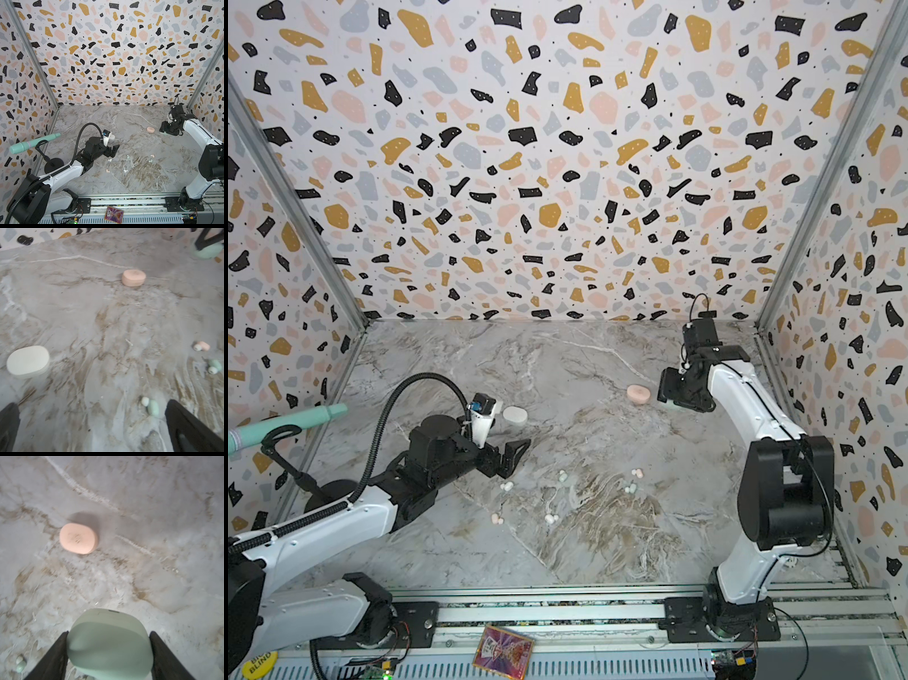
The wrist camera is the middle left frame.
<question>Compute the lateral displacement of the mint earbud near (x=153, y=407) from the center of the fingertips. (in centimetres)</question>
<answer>right by 9.0</answer>
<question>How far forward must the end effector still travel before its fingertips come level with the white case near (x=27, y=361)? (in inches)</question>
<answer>4.5</answer>
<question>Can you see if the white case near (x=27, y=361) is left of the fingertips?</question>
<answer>yes</answer>
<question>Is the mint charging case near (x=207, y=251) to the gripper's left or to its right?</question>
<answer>right</answer>
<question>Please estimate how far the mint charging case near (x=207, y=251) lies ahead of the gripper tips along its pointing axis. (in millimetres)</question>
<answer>237</answer>
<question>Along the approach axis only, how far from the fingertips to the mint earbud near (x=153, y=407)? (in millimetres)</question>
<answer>80</answer>
